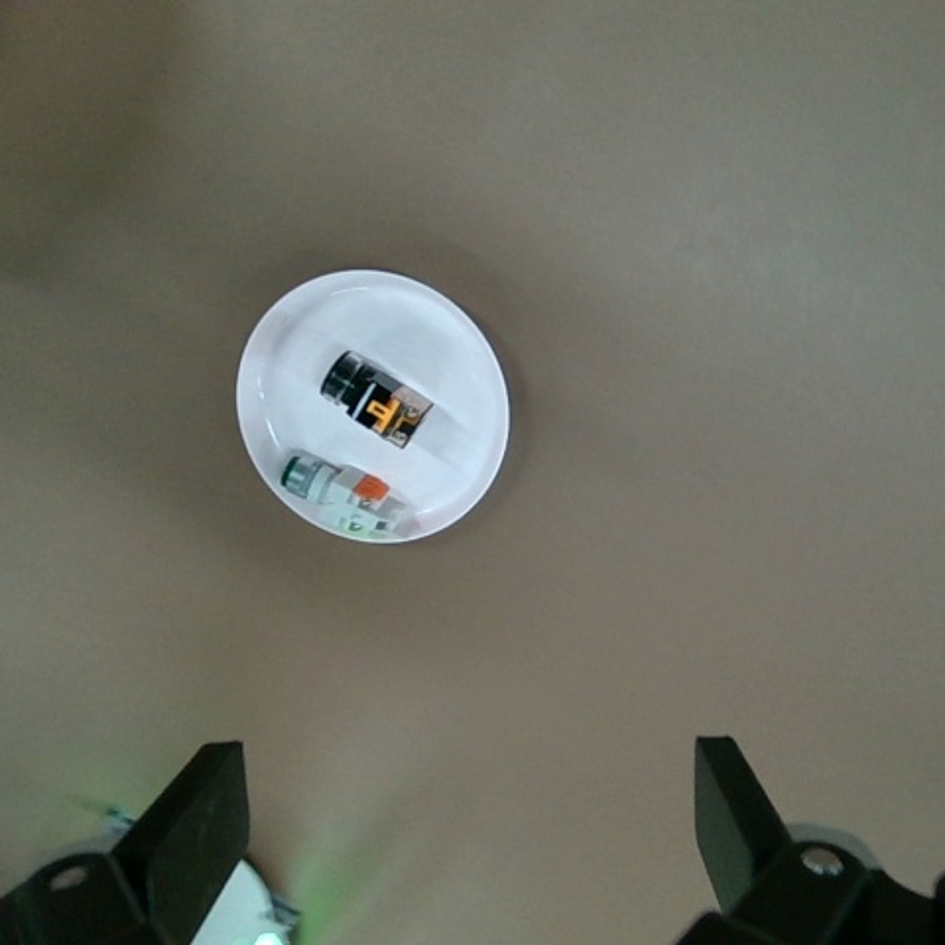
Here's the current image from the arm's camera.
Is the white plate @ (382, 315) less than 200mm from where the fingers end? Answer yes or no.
no
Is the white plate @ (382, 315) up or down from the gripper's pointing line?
up
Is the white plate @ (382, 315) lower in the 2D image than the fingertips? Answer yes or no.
no
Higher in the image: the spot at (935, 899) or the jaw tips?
the jaw tips
